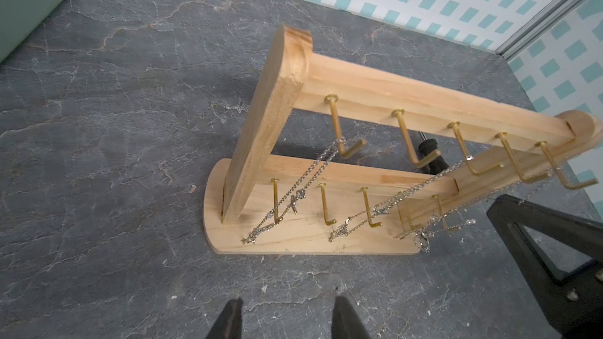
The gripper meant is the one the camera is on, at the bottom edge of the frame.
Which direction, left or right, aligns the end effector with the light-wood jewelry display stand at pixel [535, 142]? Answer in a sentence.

Pretty sure it's right.

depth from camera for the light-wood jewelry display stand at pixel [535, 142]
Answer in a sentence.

The light-wood jewelry display stand at pixel [535, 142] sits about 18.5 centimetres away.

